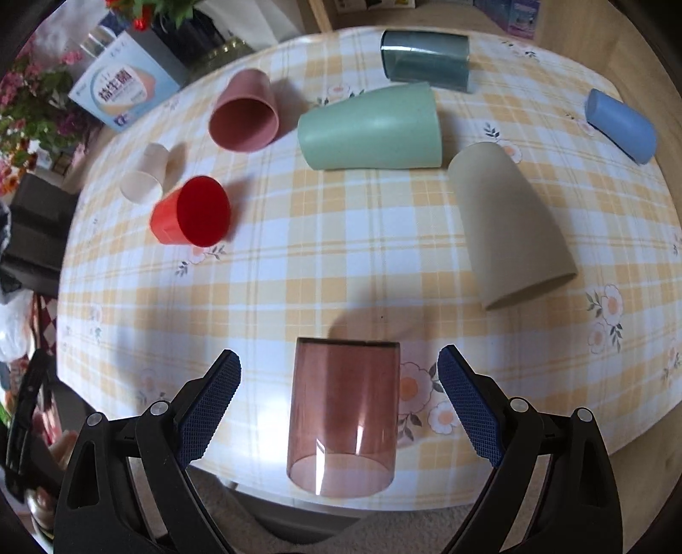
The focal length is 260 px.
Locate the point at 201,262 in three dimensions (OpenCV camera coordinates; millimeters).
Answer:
(-134, -21, 238)

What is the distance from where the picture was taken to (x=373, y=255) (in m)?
0.200

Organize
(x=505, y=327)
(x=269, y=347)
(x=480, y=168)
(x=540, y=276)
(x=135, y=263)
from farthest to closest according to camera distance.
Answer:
(x=135, y=263) → (x=269, y=347) → (x=505, y=327) → (x=480, y=168) → (x=540, y=276)

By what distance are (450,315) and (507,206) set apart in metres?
0.087

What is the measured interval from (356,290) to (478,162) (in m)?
0.129

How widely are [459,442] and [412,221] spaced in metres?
0.177

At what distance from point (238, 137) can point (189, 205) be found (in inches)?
4.19

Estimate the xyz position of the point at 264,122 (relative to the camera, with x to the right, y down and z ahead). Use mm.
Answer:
(-81, -181, 249)

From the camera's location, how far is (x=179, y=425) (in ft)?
0.202

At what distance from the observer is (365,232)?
20.5 cm

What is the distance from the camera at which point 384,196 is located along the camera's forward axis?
0.207 m

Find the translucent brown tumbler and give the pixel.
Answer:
[343, 416]

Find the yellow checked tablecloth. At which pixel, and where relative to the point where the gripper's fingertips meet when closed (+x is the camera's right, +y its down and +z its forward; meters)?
(299, 273), offset (-0.031, -0.045, 0.082)

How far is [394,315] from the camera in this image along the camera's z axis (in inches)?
7.40

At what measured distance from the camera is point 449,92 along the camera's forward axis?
0.216 meters

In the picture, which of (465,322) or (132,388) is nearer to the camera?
(465,322)

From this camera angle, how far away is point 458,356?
97mm

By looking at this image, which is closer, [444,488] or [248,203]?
[444,488]

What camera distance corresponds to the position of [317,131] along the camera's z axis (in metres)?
0.176
